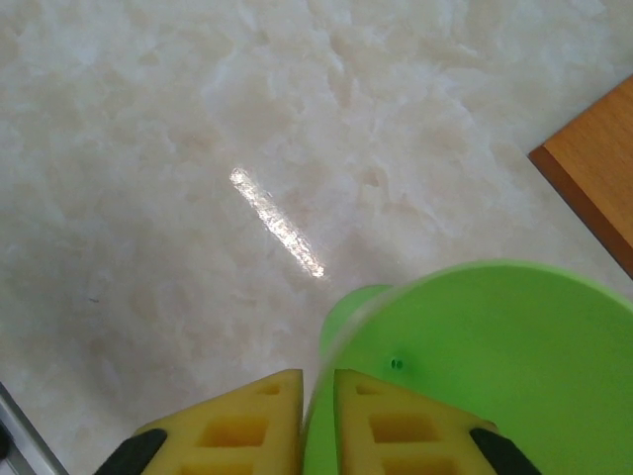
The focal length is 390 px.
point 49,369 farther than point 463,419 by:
17.5 cm
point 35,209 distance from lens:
25.4 cm
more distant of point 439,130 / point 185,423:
point 439,130
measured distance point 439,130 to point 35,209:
27.0 cm
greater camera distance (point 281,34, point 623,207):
point 281,34
